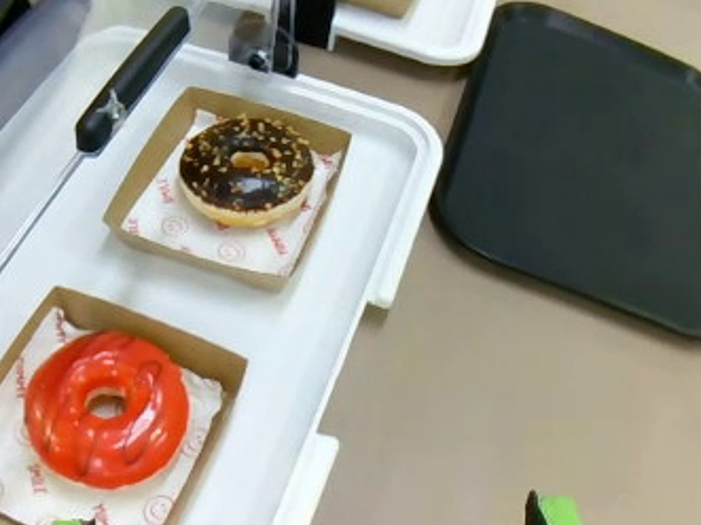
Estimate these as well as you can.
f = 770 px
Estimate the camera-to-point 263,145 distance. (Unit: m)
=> 0.534 meters
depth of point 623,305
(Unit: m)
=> 0.537 meters
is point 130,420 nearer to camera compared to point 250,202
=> yes
